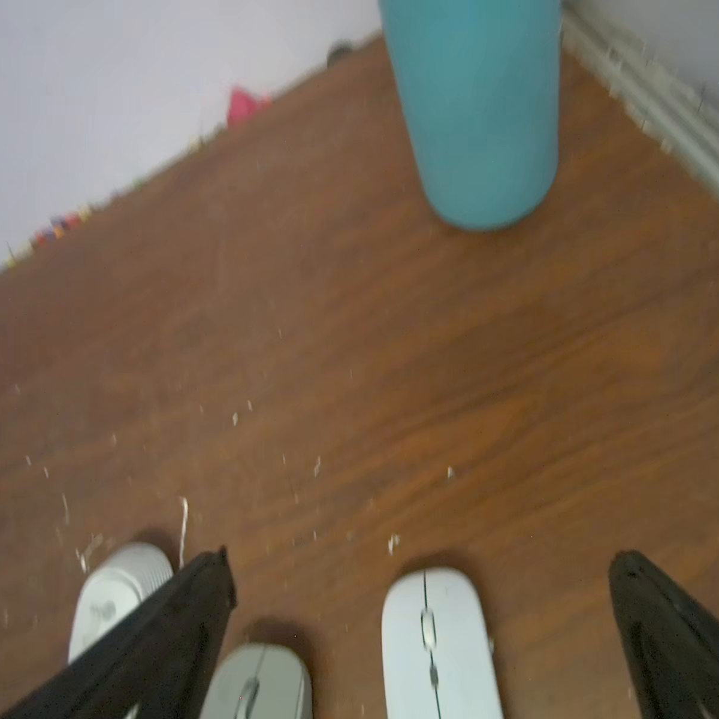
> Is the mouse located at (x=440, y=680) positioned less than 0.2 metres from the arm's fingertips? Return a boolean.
true
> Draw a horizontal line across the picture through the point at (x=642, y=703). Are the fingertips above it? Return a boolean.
true
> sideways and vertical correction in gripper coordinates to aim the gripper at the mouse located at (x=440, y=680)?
right 0.014 metres, down 0.142 metres
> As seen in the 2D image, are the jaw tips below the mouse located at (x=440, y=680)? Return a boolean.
false
